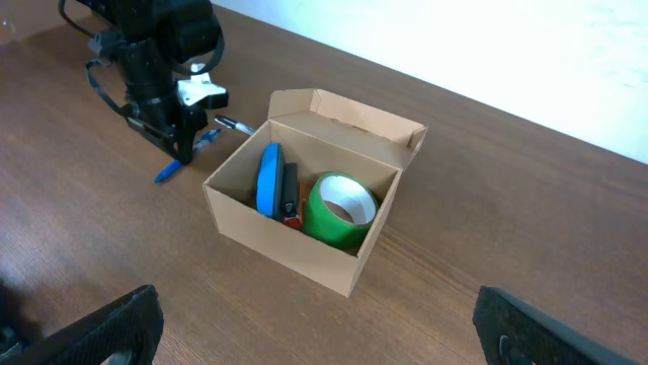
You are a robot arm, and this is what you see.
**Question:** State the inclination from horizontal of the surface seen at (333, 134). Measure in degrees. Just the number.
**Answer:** 27

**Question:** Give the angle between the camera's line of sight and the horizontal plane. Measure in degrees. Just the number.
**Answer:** 49

